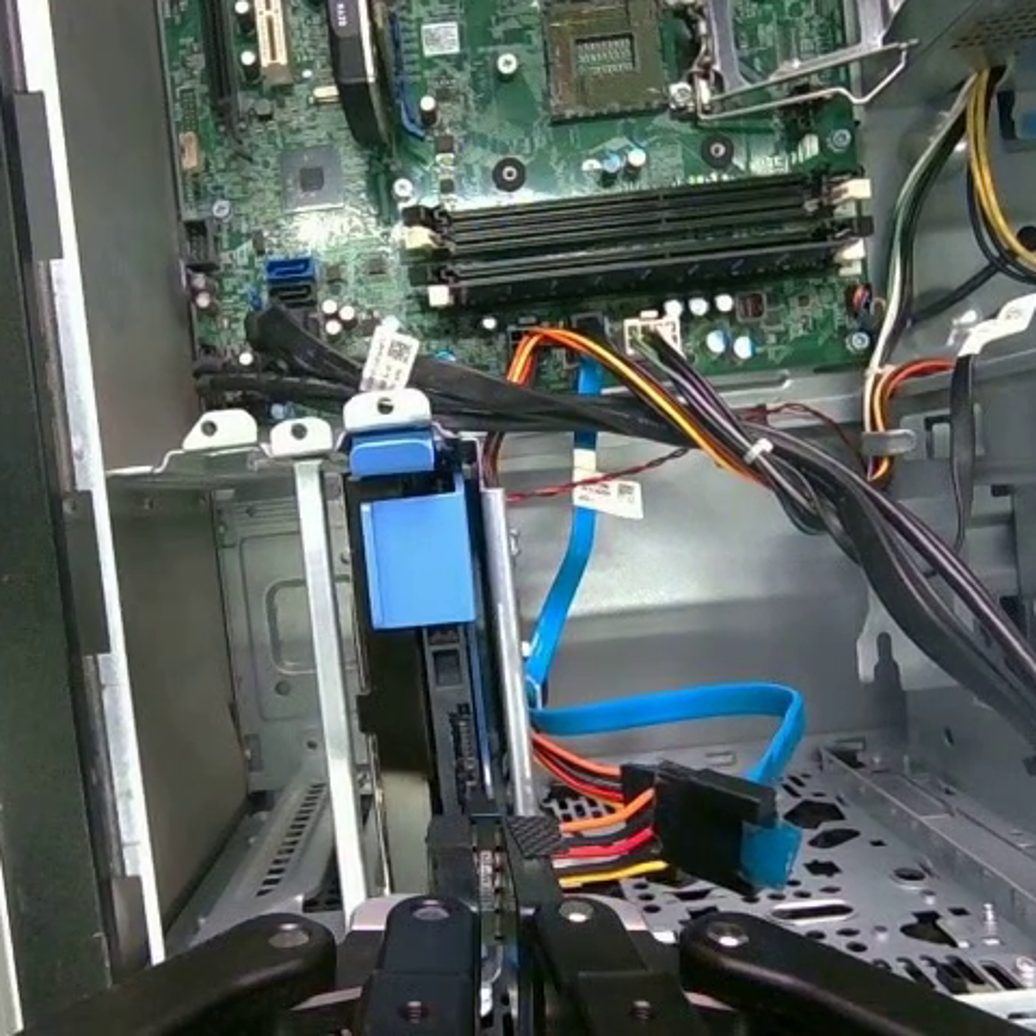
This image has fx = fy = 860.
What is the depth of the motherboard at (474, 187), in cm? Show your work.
True size ≈ 24.1 cm
Edges: (180, 187), (866, 187)
Apparent size = 866 - 180 = 686 px
Distance = focal length · true size / apparent size = 860 · 24.1 / 686 = 30.2 cm
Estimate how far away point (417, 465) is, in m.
0.17
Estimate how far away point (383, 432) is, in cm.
17.4
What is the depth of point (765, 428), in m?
0.26
